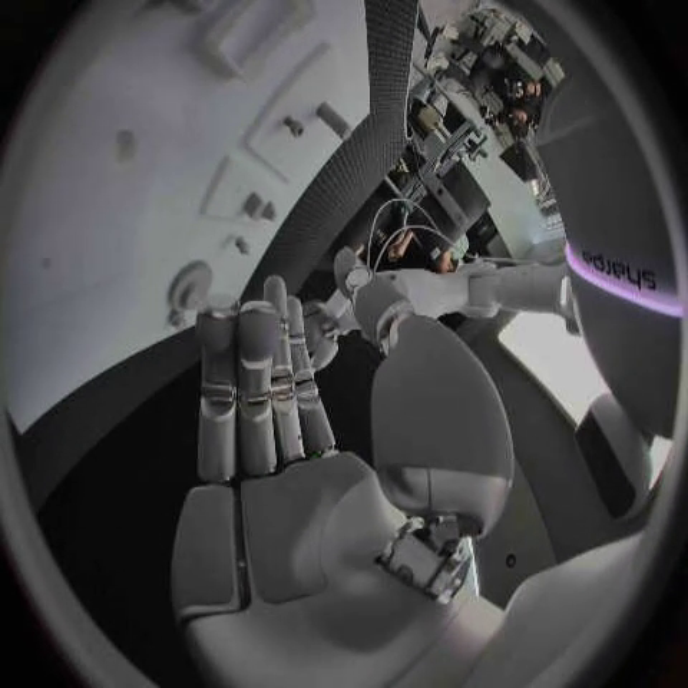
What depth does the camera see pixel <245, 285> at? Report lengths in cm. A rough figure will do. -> 35
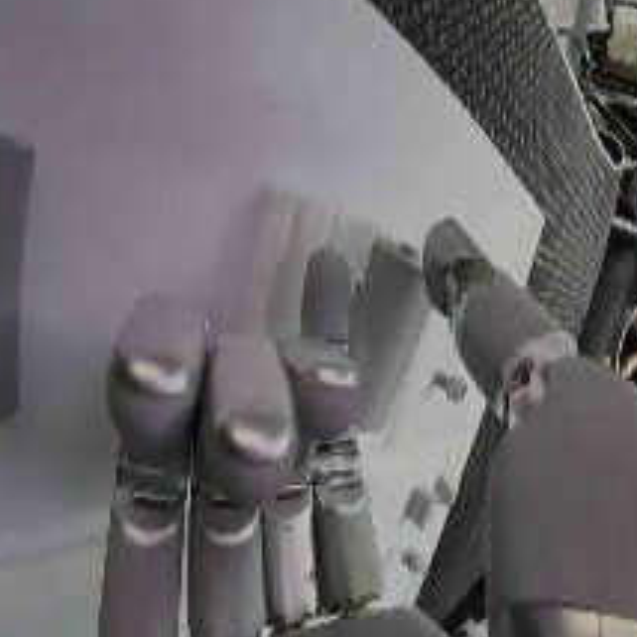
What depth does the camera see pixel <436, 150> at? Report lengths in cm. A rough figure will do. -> 18
